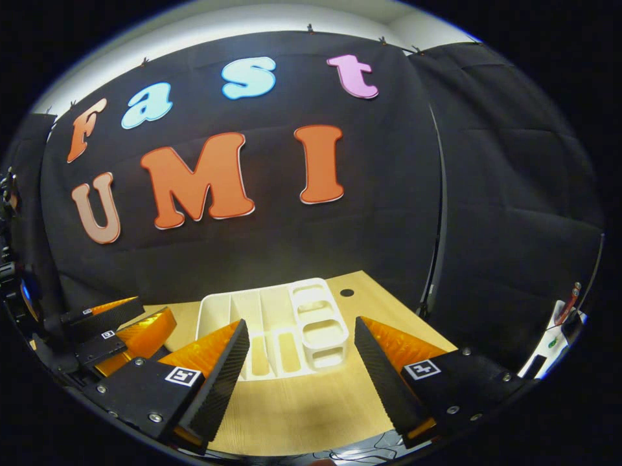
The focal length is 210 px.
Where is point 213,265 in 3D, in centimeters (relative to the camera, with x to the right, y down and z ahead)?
(-34.3, 12.8, 66.8)

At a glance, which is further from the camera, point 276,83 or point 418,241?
point 418,241

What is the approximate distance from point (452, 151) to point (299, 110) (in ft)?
2.053

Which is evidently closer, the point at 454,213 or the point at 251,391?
the point at 251,391

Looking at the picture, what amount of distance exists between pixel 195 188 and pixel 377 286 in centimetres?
73.3

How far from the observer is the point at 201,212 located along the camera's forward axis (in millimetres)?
590

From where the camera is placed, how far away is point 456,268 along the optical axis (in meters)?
0.740

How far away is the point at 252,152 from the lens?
565 millimetres

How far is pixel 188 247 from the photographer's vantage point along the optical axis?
0.623 meters

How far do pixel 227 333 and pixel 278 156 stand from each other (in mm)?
586

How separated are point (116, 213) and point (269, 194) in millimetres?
589

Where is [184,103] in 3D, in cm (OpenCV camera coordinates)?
(-39.6, -48.8, 45.4)

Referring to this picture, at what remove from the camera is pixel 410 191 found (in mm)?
739

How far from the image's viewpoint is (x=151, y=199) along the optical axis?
0.528 meters

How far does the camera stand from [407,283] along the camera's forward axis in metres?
0.917

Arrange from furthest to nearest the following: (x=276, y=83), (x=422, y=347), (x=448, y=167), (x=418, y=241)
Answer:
1. (x=418, y=241)
2. (x=448, y=167)
3. (x=276, y=83)
4. (x=422, y=347)

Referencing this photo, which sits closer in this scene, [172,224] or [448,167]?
[172,224]

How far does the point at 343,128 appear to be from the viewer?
599 mm

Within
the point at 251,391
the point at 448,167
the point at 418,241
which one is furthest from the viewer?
the point at 418,241

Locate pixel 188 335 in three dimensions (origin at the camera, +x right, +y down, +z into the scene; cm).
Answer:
(-40.2, 38.9, 52.2)

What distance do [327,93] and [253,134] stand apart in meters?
0.300

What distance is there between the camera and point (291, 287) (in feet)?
1.707

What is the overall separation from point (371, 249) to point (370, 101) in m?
0.638
